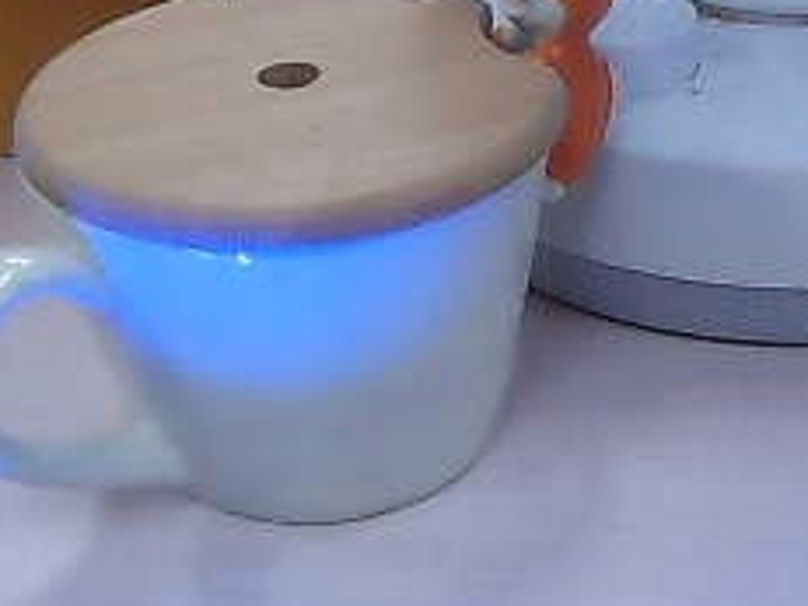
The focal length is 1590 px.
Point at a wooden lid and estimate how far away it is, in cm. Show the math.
Location: (313, 106)
Opposite edges: (22, 108), (564, 108)
Size in pixels = 564 - 22 = 542 px
Real size: about 10.1 cm
Depth = focal length * real size / size in pixels = 1590 * 10.1 / 542 = 29.6 cm
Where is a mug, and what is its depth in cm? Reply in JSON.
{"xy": [320, 383], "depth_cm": 29.2}
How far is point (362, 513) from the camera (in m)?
0.322
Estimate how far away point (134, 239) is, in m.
0.272
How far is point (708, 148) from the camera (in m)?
0.339
